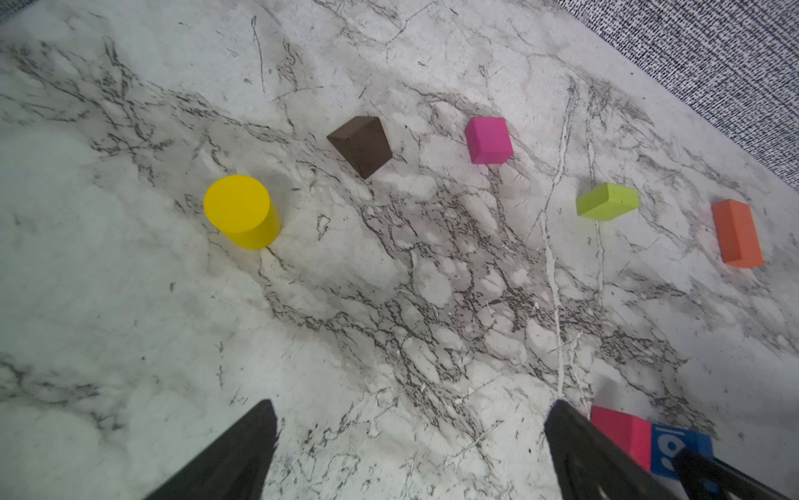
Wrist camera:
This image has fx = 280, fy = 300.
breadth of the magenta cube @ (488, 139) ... 3 cm.
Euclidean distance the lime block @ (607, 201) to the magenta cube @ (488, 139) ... 10 cm.
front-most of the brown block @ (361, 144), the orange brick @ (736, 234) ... The brown block.
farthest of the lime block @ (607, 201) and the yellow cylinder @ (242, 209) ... The lime block.
